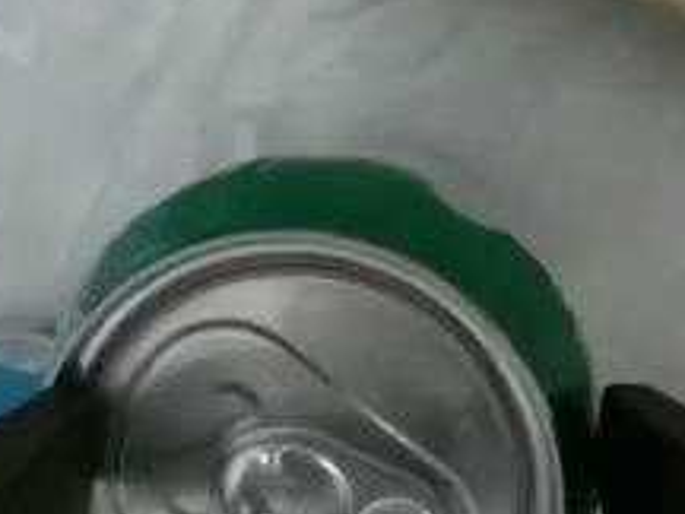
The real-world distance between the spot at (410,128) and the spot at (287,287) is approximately 0.120 m.
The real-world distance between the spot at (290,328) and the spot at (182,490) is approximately 0.021 m.
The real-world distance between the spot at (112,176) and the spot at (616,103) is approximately 0.106 m.
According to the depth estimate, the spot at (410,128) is 0.217 m from the camera.
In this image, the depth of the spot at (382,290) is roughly 0.103 m.
